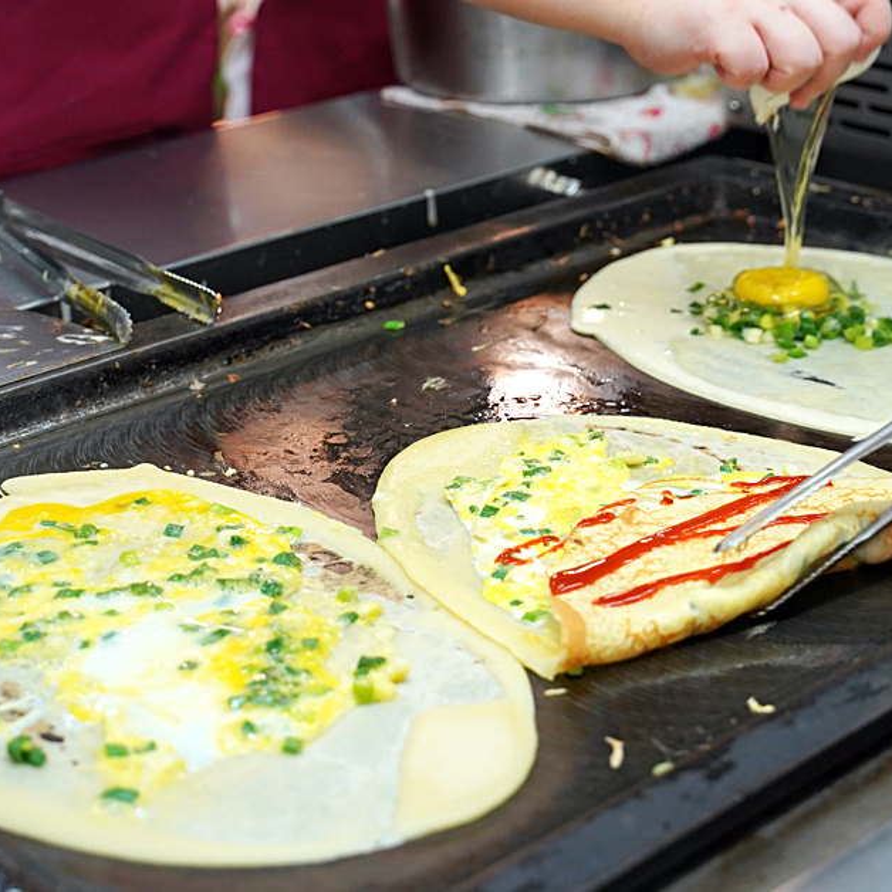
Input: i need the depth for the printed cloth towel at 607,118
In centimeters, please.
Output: about 124.5 cm
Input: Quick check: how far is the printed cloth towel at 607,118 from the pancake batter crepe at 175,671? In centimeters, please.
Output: about 61.5 cm
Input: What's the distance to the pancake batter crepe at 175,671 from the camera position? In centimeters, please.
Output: about 72.3 cm
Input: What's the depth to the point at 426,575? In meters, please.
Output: about 0.787 m
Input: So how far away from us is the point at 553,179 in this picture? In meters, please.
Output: about 1.179 m
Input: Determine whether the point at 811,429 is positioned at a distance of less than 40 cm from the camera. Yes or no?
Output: no
